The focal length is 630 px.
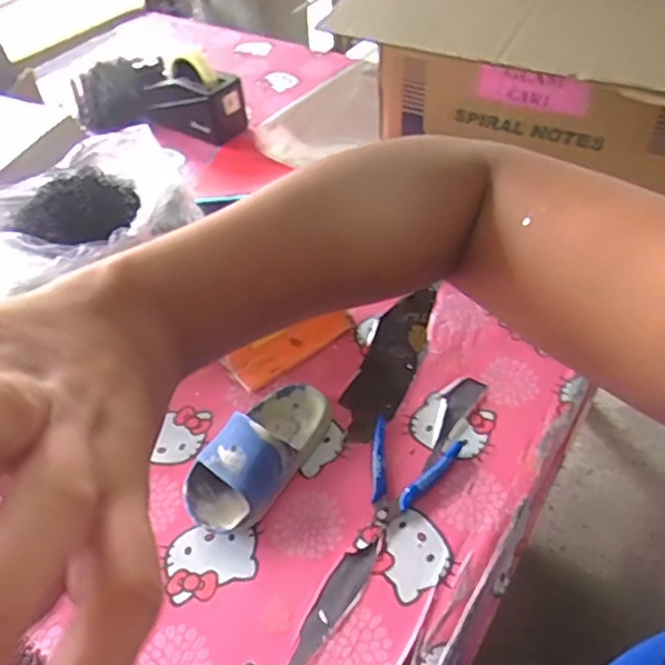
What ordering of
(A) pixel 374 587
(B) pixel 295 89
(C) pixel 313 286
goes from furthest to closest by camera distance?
(B) pixel 295 89, (A) pixel 374 587, (C) pixel 313 286

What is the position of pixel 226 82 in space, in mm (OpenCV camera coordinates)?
(-172, -405, 1024)

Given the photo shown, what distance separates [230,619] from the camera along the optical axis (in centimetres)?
53.0

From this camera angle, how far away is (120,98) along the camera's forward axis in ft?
3.642

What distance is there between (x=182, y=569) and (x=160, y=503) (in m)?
0.073

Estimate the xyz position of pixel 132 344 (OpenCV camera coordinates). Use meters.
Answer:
(-0.065, 0.004, 0.205)

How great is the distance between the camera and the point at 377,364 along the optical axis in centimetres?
70.7

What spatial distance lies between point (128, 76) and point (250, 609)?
3.026ft

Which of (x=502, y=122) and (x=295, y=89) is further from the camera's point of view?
(x=295, y=89)

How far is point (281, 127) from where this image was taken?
1.028 meters

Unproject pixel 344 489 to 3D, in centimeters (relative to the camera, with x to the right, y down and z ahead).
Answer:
(1.1, 14.9, 59.9)

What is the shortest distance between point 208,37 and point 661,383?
55.69 inches

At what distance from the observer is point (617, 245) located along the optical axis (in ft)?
0.781

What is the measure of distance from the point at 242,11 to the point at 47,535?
8.155 ft

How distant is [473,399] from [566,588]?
819 mm

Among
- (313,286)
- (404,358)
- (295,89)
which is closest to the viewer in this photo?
(313,286)

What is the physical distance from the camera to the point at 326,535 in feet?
1.890

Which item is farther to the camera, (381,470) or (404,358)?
(404,358)

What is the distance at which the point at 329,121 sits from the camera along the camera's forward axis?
108.3cm

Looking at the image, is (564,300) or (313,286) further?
(313,286)

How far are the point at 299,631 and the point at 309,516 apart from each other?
0.100 meters

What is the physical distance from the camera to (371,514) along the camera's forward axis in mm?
584

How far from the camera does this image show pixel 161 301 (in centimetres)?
22.1
